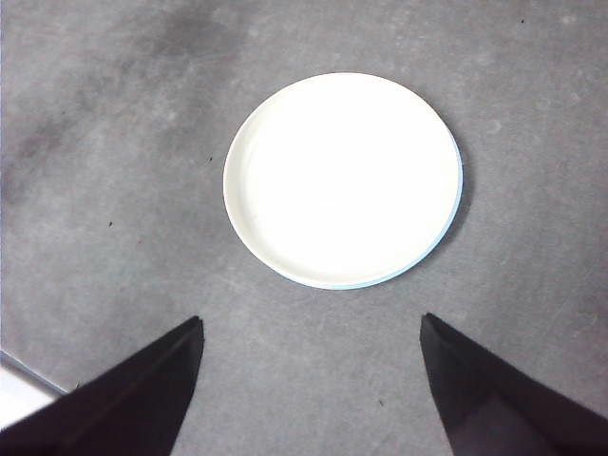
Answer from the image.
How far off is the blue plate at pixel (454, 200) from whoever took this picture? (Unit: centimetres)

It's 34.5 centimetres away.

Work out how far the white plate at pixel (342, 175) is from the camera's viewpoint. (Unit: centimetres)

39.7 centimetres.

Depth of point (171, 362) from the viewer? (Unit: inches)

That's 3.9 inches.

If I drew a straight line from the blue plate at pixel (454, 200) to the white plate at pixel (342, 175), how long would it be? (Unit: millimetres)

Around 104 millimetres, point to point.

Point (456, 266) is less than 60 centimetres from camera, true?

Yep

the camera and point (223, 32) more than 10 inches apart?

Yep

